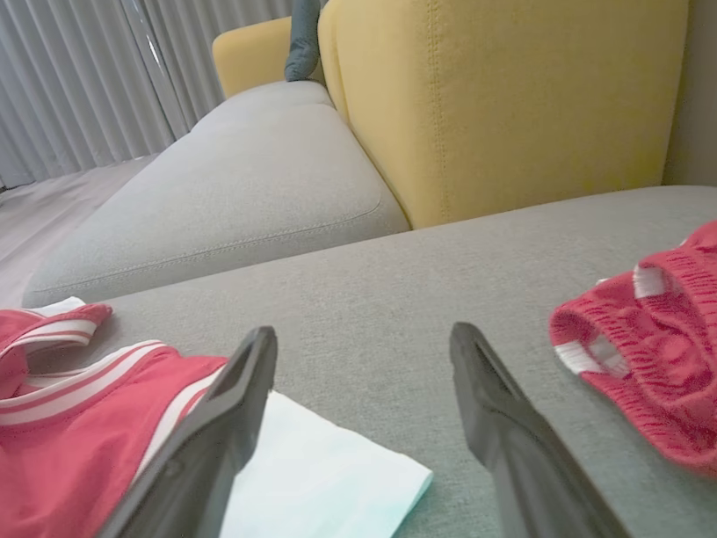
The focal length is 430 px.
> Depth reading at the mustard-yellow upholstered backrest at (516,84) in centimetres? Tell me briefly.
Looks like 46.7cm.
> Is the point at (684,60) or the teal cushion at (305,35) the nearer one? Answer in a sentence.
The closer one is the point at (684,60).
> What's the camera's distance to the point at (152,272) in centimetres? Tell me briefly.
57.3cm, roughly.
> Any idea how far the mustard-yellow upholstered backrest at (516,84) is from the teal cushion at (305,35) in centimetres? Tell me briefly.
Just about 204.9cm.
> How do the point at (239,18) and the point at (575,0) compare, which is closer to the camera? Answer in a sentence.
That's the point at (575,0).
